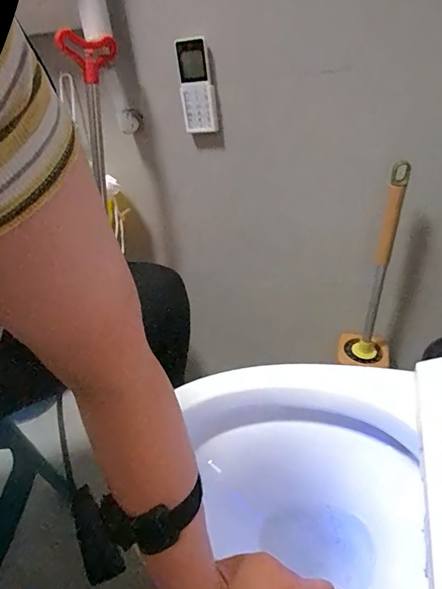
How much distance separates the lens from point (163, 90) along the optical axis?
739mm

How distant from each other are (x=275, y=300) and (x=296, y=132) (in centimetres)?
37.3

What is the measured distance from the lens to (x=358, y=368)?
0.62 metres

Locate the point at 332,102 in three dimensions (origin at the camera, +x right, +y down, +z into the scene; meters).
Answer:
(0.174, -0.300, 0.625)

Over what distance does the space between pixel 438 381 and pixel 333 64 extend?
462 millimetres

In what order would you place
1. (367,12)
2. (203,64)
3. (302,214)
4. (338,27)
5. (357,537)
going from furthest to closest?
(302,214) → (203,64) → (357,537) → (338,27) → (367,12)

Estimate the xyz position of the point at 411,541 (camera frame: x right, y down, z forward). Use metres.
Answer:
(0.262, 0.340, 0.553)

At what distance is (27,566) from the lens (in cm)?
71.6

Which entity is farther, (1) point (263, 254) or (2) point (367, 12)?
(1) point (263, 254)

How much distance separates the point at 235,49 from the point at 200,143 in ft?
0.54

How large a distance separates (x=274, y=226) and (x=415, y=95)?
411mm

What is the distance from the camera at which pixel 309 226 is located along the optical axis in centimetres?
82.9

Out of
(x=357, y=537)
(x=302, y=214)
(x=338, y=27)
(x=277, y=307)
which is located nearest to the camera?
(x=338, y=27)

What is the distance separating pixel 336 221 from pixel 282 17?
0.35 metres

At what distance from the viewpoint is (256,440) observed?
64.8cm

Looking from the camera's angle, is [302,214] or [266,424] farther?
[302,214]

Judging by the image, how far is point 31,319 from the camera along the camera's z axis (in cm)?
27.5

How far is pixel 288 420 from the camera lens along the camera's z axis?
0.64 metres

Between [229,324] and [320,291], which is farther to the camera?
[229,324]

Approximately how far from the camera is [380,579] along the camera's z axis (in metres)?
0.54

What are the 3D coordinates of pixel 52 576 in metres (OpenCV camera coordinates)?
(-0.299, 0.501, 0.719)

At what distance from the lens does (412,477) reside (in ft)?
1.90

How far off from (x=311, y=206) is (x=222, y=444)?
1.588ft
